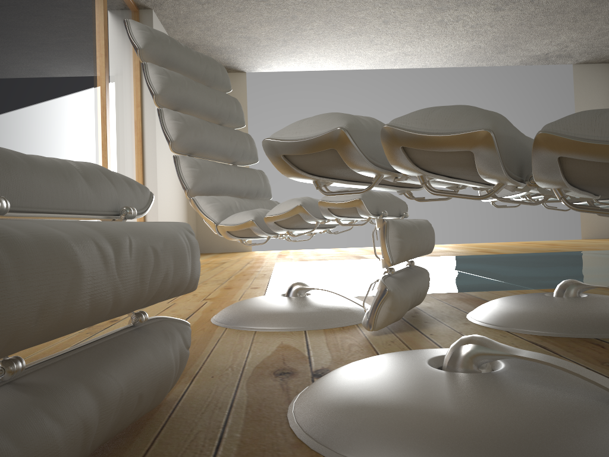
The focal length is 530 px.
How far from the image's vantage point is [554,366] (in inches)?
28.5

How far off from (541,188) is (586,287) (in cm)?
103

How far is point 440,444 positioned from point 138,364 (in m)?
0.40

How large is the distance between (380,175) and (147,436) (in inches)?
19.1

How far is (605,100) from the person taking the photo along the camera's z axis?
7.37 meters

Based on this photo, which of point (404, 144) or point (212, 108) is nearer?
point (404, 144)

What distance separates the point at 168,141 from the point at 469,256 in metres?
3.38

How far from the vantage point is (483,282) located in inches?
96.7

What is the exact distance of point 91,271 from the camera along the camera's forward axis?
1.74 feet

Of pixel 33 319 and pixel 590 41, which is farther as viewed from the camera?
pixel 590 41

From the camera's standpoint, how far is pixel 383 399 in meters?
0.71

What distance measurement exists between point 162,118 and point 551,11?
17.1ft

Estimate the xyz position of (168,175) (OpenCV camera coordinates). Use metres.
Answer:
(-1.43, -0.39, 5.53)

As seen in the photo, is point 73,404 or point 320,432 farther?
point 320,432

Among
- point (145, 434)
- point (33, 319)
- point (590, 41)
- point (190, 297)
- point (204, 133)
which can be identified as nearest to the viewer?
point (33, 319)

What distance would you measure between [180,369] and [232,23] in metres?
5.20

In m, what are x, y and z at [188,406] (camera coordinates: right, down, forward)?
(-0.19, 0.31, 0.86)

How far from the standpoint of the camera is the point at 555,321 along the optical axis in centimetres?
131

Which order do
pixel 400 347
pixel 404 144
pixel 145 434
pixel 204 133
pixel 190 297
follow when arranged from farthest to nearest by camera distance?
pixel 190 297 > pixel 204 133 > pixel 400 347 > pixel 145 434 > pixel 404 144

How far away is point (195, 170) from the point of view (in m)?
1.60

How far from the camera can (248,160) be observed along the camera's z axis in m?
2.04

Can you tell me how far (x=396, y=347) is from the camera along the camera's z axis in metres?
1.22

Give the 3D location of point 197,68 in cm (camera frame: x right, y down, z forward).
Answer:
(-39, -52, 192)
